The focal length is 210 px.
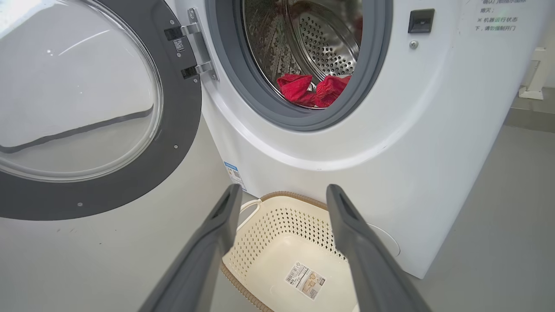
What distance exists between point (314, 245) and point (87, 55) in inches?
23.43

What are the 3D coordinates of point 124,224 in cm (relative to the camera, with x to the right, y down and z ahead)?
(-54.1, 18.0, 74.6)

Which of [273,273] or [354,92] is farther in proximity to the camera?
[273,273]

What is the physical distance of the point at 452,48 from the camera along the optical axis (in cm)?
19.1

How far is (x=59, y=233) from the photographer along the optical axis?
2.511ft

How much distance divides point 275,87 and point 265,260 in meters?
0.42

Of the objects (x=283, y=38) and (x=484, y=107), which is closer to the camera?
(x=484, y=107)

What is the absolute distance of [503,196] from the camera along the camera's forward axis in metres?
0.54

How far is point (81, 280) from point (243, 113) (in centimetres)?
66.1

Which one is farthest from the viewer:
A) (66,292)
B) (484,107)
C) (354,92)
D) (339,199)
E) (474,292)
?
(66,292)

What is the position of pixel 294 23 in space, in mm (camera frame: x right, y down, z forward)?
(54, -466, 649)

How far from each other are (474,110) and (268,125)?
333 millimetres

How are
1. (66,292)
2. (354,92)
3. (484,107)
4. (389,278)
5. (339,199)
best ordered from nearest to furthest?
1. (389,278)
2. (339,199)
3. (484,107)
4. (354,92)
5. (66,292)

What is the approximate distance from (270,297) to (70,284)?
23.19 inches

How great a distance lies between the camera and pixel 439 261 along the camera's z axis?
1.474 feet

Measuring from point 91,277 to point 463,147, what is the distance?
2.890 feet

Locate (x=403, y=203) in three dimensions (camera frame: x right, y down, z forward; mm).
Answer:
(196, 46, 327)

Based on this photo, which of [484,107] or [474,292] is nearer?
[484,107]

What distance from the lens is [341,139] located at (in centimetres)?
35.4

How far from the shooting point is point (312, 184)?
17.53 inches

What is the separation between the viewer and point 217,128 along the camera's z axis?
56.6 centimetres

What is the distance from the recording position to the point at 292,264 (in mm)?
511

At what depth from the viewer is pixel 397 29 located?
22.2 centimetres
